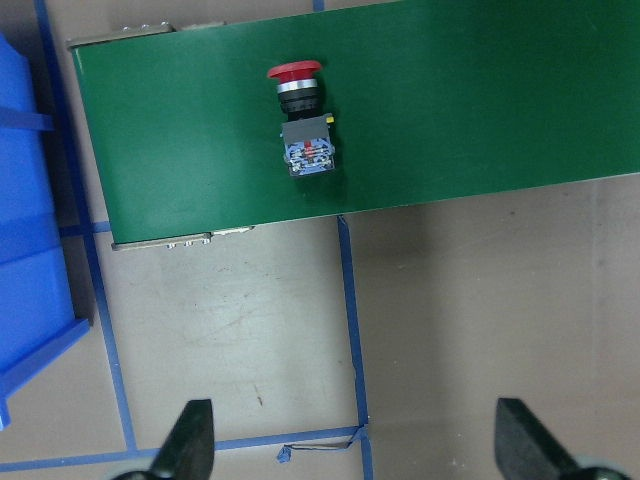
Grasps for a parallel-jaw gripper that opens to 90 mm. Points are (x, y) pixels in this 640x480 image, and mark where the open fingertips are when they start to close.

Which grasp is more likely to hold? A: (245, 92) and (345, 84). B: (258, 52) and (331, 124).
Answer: A

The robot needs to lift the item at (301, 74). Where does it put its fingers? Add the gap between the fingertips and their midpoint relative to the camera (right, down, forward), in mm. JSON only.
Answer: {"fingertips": [[281, 59], [327, 175]], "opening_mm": 90, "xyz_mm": [-14, -90, 344]}

